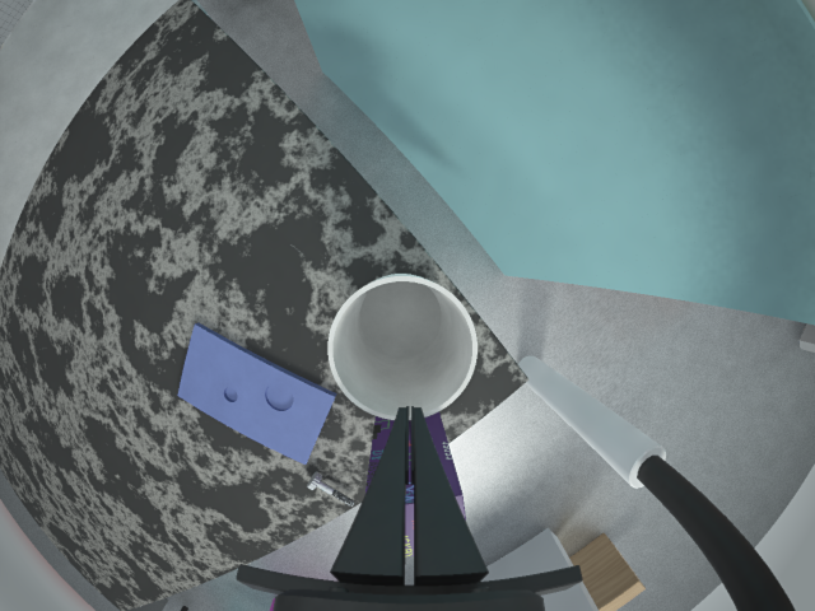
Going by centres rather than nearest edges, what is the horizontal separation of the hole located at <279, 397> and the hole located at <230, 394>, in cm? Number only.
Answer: 7.5
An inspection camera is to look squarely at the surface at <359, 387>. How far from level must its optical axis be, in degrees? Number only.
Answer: 0
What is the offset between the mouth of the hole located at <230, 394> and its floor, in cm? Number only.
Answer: 0.7
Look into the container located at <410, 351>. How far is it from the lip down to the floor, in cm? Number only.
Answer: 16.1
